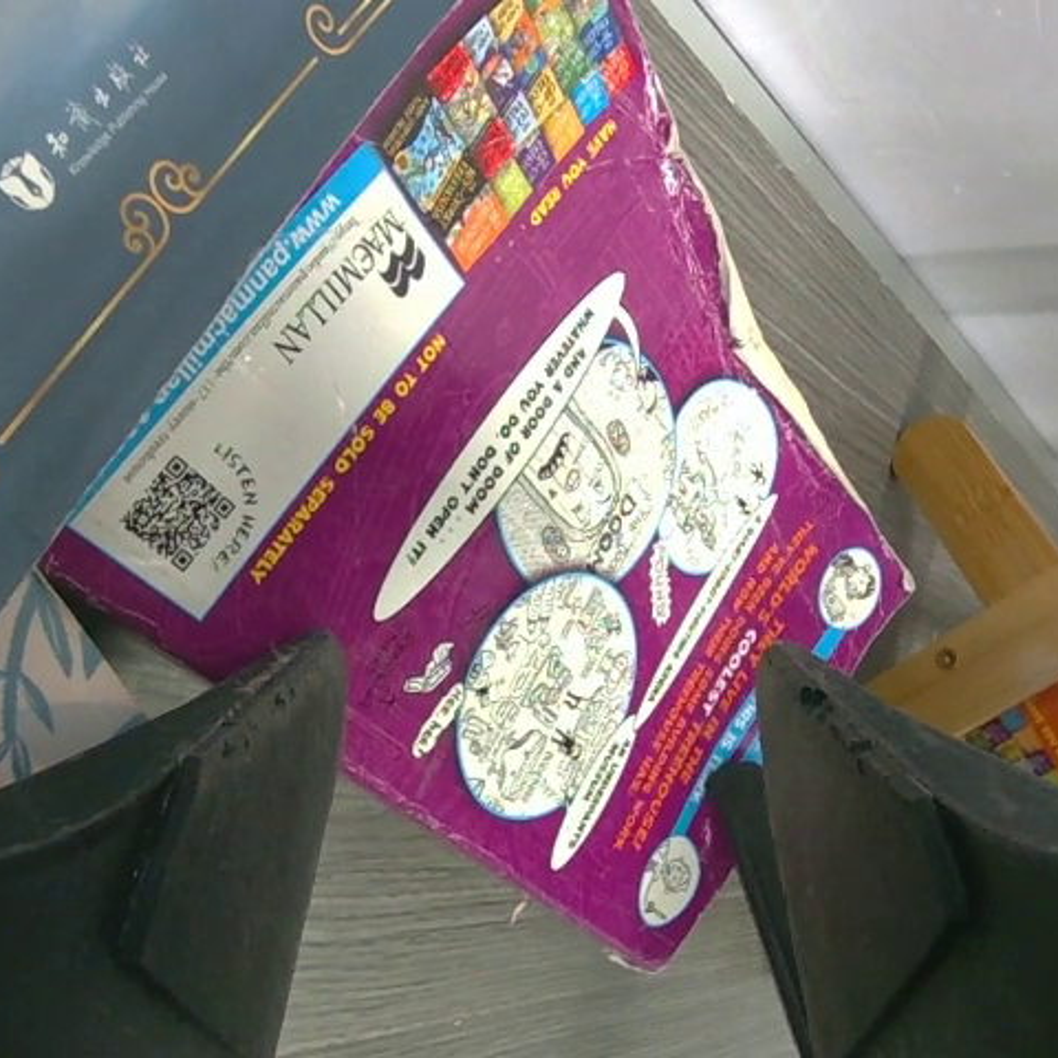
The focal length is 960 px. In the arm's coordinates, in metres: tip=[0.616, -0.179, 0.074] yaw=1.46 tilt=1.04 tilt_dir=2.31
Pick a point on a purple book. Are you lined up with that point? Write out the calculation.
Purple book: at (472, 461)
Spot straight below the gripper: (440, 622)
Gap right in the picture ≈ 0.006 m
Gap up in the picture ≈ 0.028 m
Picture right, in the arm's axes = (cos(yaw), sin(yaw)) = (cos(1.46), sin(1.46)) = (0.111, 0.994)
Picture up, in the arm's axes = (-sin(yaw), cos(yaw)) = (-0.994, 0.111)
Move = gap right * picture right + gap up * picture up = 0.006 * (0.111, 0.994) + 0.028 * (-0.994, 0.111) = (-0.027, 0.009) m
New position = tip + move = (0.616, -0.179) + (-0.027, 0.009) = (0.589, -0.170) m
Distance to move = sqrt((-0.027)^2 + 0.009^2) = 0.028 m
Lined up (within 0.02 m)? 0.028 >= 0.02, so no
